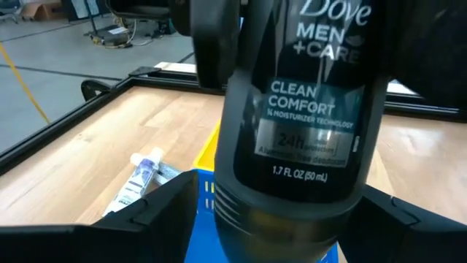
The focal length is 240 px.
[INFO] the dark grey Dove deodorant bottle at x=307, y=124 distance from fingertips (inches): 2
